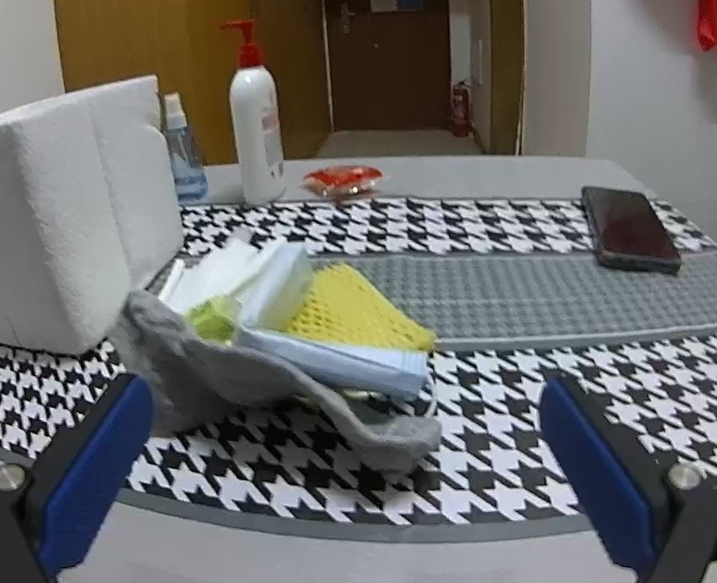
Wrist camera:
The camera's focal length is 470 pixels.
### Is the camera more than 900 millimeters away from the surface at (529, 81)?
yes

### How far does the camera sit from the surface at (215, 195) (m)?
I'd say 0.532 meters.

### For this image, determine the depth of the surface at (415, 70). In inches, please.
140.4 inches or so.

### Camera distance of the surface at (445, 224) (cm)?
Roughly 42.6 centimeters from the viewpoint.

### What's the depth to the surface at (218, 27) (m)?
The camera is 1.505 meters from the surface at (218, 27).

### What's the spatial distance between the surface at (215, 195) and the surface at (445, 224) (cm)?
They're about 28.0 centimeters apart.

